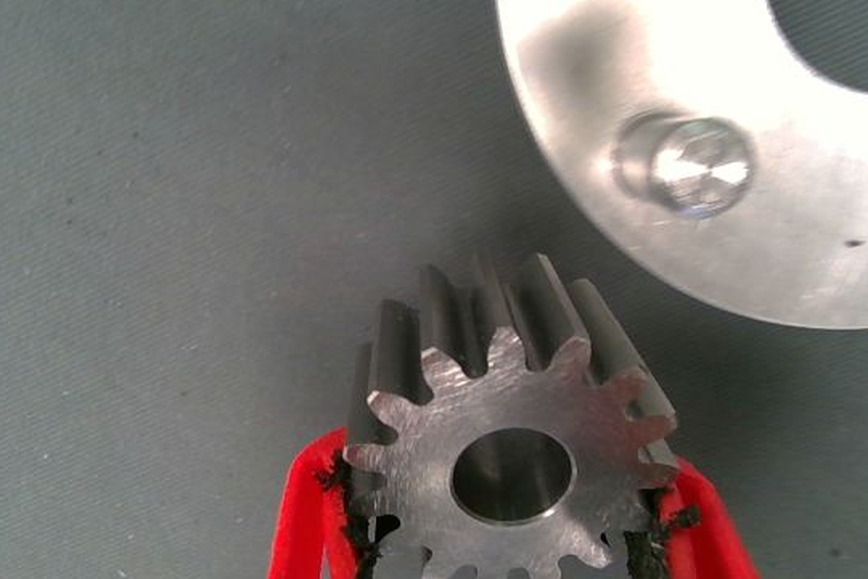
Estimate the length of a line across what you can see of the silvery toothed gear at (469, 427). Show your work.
Physical size ≈ 3.9 cm
Edges: (347, 441), (670, 406)
Size in the image = √((670 - 347)² + (441 - 406)²) = 325 px
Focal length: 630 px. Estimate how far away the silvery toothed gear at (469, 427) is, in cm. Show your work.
Depth = focal length × physical size / size in the image = 630 × 3.9 / 325 = 7.6 cm
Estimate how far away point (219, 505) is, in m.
0.14
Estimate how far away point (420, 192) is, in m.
0.12
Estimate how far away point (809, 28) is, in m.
0.11
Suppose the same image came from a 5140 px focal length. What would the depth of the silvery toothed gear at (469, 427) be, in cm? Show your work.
Depth = focal length × physical size / size in the image = 5140 × 3.9 / 325 = 61.7 cm
